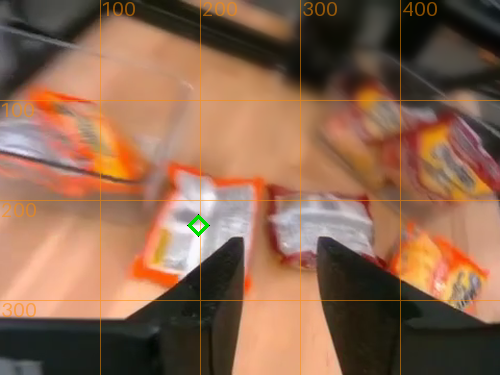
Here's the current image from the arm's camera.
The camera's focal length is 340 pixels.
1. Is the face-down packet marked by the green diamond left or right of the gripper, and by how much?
6.2 cm left
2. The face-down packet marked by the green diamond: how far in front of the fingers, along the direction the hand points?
22.0 cm
